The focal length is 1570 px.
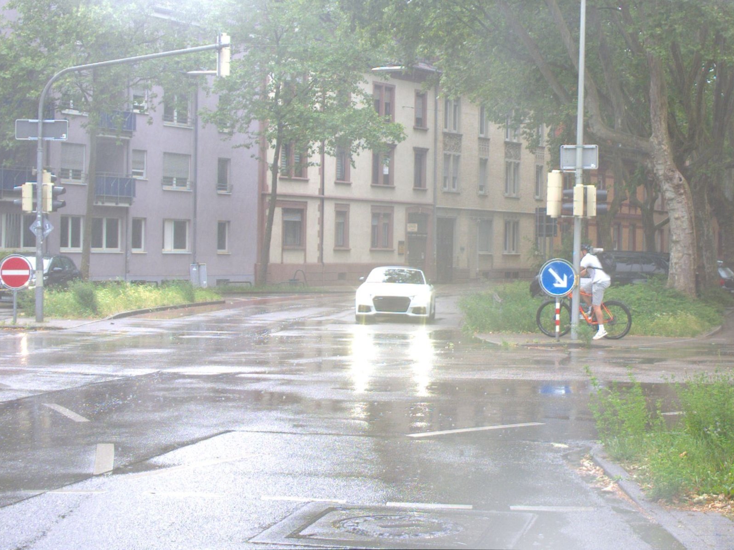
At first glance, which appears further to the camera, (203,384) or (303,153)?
(303,153)

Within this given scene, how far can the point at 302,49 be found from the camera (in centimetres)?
6433

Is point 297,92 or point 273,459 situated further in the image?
point 297,92

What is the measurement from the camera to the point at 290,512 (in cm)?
888

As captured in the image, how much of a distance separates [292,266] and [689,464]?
64820 millimetres

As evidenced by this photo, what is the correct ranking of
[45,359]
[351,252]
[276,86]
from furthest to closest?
1. [351,252]
2. [276,86]
3. [45,359]

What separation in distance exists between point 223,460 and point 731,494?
3.53 metres

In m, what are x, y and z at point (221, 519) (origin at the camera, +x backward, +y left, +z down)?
(-8.66, 0.80, 1.33)

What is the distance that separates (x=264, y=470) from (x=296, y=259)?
64156 mm

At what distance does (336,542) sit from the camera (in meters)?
8.02

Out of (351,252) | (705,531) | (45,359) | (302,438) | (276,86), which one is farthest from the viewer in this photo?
(351,252)

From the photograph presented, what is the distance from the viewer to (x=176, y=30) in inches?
2188

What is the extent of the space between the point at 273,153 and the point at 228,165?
338 cm

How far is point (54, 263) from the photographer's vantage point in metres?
32.4

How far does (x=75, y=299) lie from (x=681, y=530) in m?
28.6

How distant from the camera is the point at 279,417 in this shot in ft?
44.1

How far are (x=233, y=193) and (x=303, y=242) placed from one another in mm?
5954

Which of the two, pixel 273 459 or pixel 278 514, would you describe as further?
pixel 273 459

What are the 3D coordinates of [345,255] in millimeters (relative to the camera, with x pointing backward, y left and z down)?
(-78392, 1085, -985)

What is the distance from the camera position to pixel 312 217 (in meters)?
76.2

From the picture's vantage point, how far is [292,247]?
244ft

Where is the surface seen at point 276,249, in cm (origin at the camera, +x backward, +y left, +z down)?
(-6779, 389, -112)

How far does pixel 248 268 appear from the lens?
235ft
